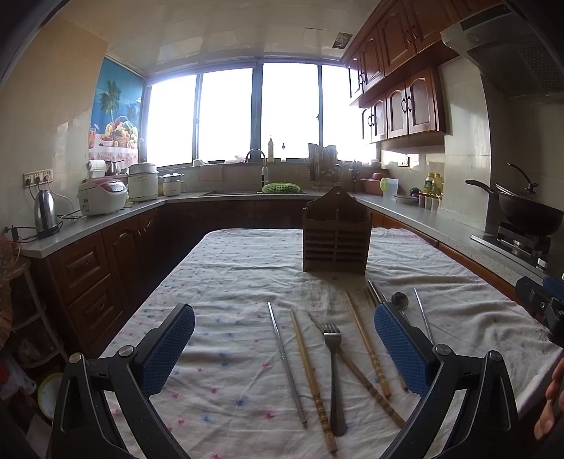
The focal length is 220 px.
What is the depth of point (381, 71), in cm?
106.4
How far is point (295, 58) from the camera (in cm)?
169.5
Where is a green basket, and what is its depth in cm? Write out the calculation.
Location: (273, 187)
Opposite edges: (262, 188), (300, 188)
Span in the image = 300 - 262 = 38 px
Physical span ≈ 28.5 cm
Depth = focal length · physical span / span in the image = 220 · 28.5 / 38 = 165.0 cm
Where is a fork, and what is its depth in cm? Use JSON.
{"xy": [331, 335], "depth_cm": 27.2}
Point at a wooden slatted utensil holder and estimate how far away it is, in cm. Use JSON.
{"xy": [337, 227], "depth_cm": 43.9}
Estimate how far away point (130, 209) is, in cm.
108.2
